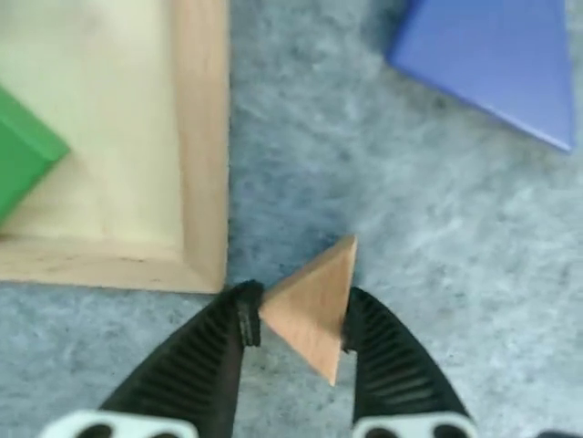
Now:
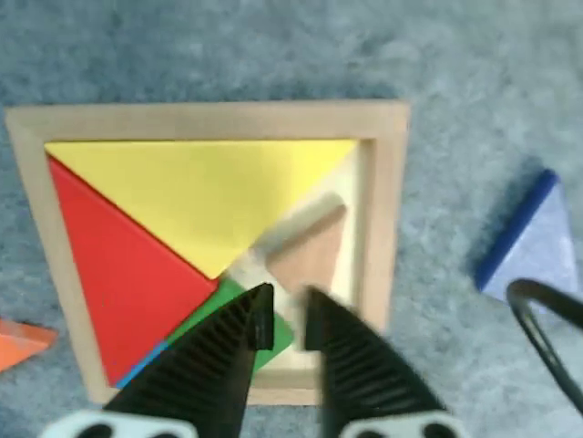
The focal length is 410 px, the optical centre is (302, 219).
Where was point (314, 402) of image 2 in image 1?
[126, 276]
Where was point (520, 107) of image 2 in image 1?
out of view
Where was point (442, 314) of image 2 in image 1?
[337, 128]
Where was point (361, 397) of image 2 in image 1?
on the gripper
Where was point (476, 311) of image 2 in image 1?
[392, 125]
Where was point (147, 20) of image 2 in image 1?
out of view
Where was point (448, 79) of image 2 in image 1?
out of view
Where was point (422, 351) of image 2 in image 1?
[305, 200]
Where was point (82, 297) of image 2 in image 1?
out of view
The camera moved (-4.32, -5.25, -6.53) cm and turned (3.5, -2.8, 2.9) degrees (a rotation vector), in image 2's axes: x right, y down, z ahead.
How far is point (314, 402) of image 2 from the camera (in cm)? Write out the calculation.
In image 1: (126, 276)
Lens distortion: small
With the camera's turn undone = (126, 276) rotated by (-3.5, 2.8, -2.9) degrees = (151, 309)
Disparity in x = 151 - 314 = -163 px
Pixels from centre = 151 - 302 = -151 px
Depth = (focal length × move right - pixels from centre × move ahead) / disparity = (410 × (-4.32) - (-151) × (-6.53)) / (-163) = (-1771.2 - 986.03) / (-163) = -2757.23 / (-163) = 16.9 cm
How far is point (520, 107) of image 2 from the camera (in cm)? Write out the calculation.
In image 1: out of view, so can't triangulate
Estimated depth ≈ 12.8 cm
